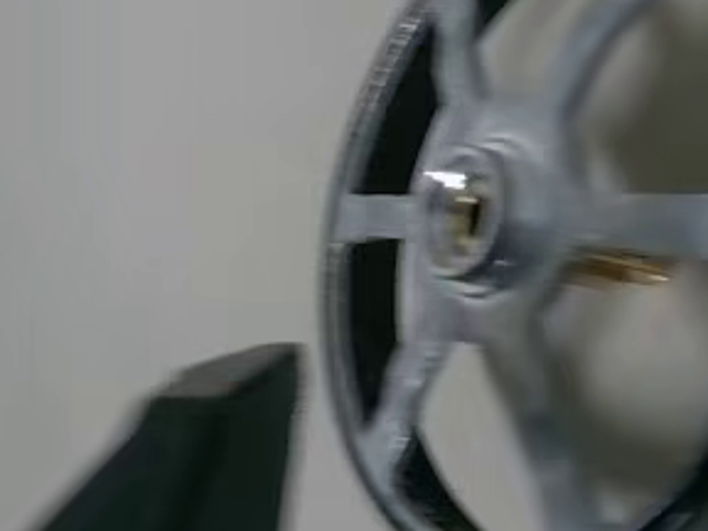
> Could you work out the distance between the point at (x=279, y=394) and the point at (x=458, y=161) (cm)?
Approximately 3.9 cm
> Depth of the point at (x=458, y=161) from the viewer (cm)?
Approximately 11.6 cm
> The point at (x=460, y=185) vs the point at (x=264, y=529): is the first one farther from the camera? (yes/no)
Yes
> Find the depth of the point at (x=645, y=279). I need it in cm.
Approximately 11.9 cm
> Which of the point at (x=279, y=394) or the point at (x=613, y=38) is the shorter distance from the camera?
The point at (x=279, y=394)
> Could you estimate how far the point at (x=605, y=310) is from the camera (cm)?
Approximately 12.7 cm
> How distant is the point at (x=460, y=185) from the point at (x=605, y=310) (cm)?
Approximately 2.9 cm
